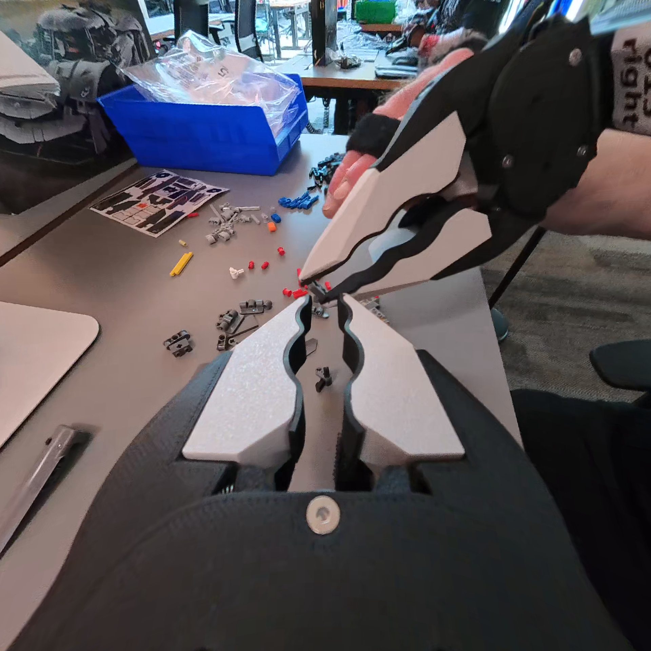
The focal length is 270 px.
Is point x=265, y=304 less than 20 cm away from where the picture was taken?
no
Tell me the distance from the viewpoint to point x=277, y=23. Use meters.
4.194 m
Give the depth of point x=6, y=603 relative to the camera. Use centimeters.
15.5 cm
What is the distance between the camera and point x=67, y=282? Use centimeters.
32.0 cm
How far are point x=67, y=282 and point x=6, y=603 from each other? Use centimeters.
29.1 cm
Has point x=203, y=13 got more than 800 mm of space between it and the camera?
yes
